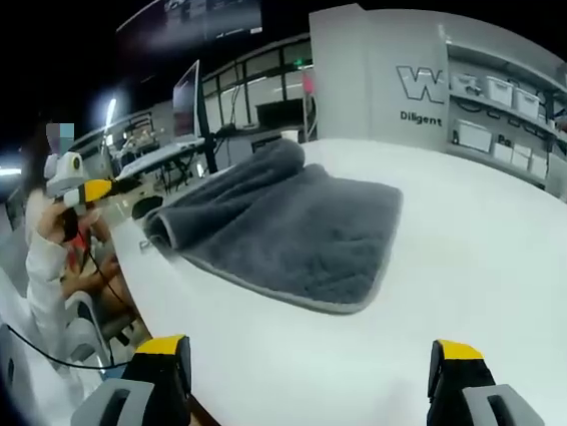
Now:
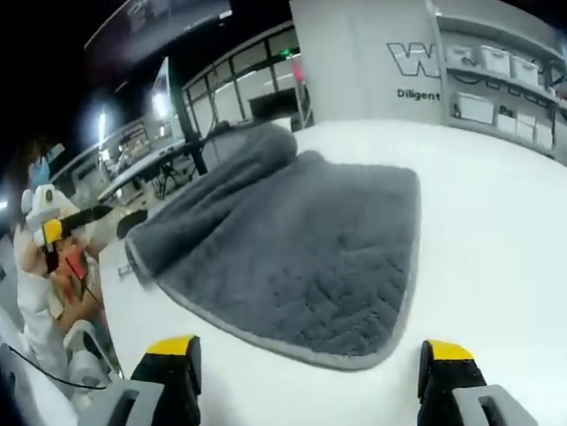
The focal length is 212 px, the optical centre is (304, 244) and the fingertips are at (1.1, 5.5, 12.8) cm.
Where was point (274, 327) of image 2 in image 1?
[285, 285]
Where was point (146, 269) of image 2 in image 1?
[175, 242]
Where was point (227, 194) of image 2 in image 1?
[245, 192]
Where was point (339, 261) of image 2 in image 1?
[332, 247]
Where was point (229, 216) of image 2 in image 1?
[249, 208]
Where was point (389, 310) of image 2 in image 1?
[367, 279]
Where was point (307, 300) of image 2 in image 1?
[309, 269]
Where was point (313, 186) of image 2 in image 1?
[316, 194]
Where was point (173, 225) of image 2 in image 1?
[200, 209]
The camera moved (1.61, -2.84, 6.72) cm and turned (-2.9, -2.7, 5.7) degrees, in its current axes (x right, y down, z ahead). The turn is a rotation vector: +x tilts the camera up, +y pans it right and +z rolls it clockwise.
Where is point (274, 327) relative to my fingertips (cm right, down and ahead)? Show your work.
Same point in image 1: (285, 285)
Lens distortion: too large to triangulate
Depth ≈ 14.2 cm
Right of the camera ≈ -2.1 cm
Down from the camera ≈ 5.9 cm
Offset = (right, down, depth) - fingertips = (-2.1, 5.9, 14.2) - (1.1, 5.5, 12.8) = (-3.2, 0.4, 1.4) cm
Between the fingers? maybe
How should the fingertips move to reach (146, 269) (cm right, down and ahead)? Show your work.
Same point in image 1: (175, 242)
Lens distortion: too large to triangulate
Depth ≈ 19.1 cm
Right of the camera ≈ -17.9 cm
Down from the camera ≈ 2.7 cm
Offset = (right, down, depth) - fingertips = (-17.9, 2.7, 19.1) - (1.1, 5.5, 12.8) = (-19.0, -2.8, 6.3) cm
Between the fingers? no
